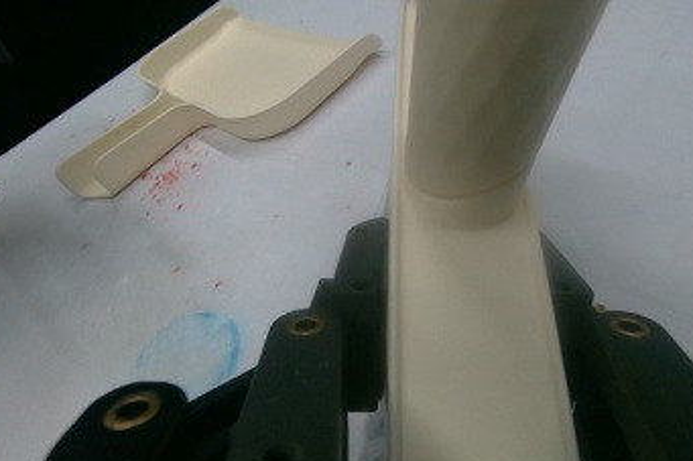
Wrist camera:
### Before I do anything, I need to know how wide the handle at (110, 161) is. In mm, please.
Looks like 31 mm.

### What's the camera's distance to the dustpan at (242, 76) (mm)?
That's 305 mm.

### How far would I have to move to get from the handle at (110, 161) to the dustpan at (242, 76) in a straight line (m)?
Somewhere around 0.104 m.

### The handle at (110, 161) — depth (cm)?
25.2 cm from the camera.

